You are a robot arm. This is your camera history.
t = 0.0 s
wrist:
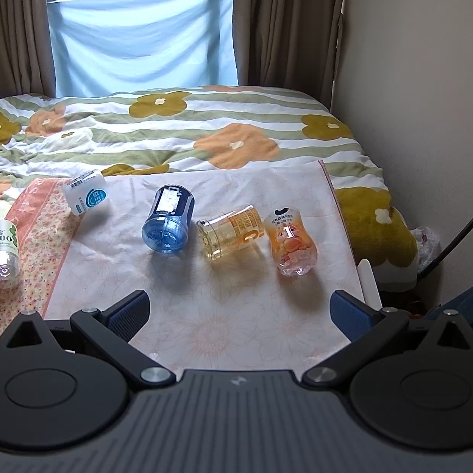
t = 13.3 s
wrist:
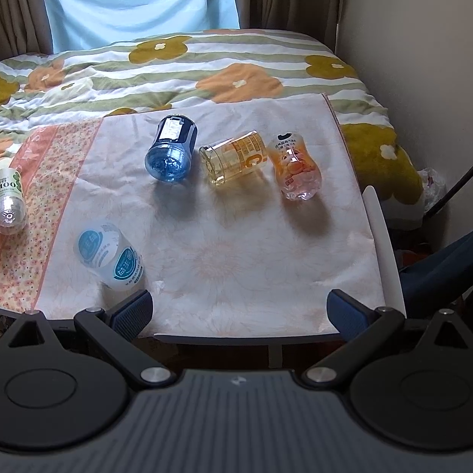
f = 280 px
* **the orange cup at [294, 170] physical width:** 52 millimetres
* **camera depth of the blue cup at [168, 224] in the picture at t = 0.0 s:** 367 millimetres
